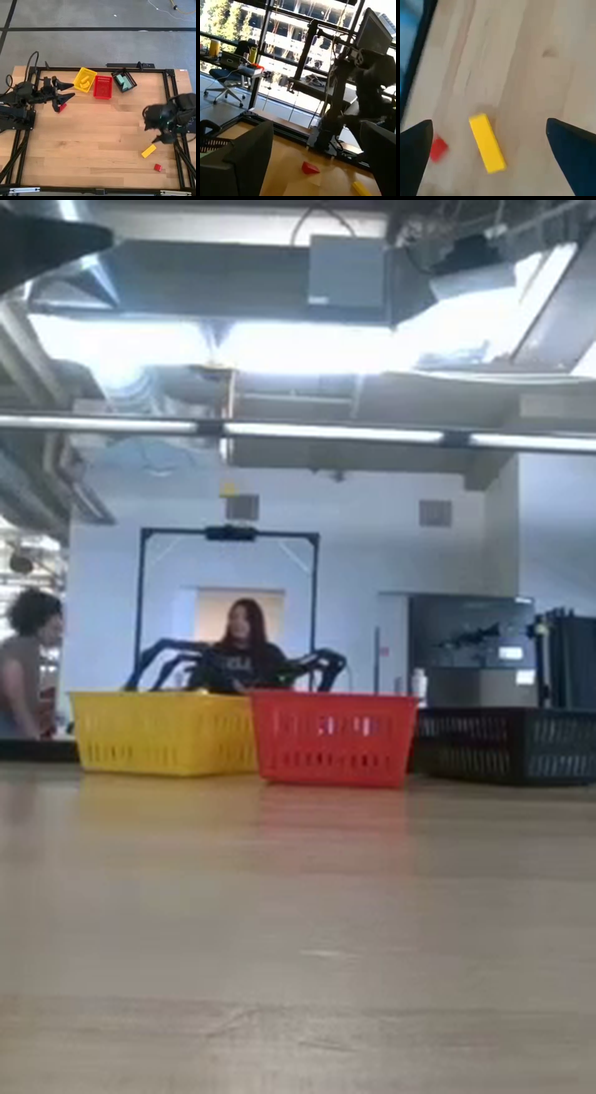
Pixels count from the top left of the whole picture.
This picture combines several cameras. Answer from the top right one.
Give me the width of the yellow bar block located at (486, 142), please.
3.3 cm
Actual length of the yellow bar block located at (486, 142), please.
9.1 cm
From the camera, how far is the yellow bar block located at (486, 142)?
27.2 cm
